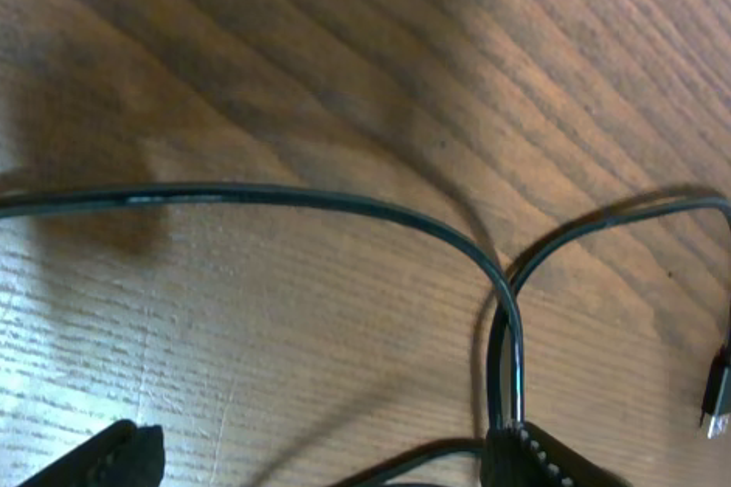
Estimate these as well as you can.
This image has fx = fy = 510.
The plug at (727, 373) left of the gripper? Write 1 for yes and 0 for no. 0
Estimate depth: the plug at (727, 373). Round it. Write numbers in words. Twenty-three centimetres
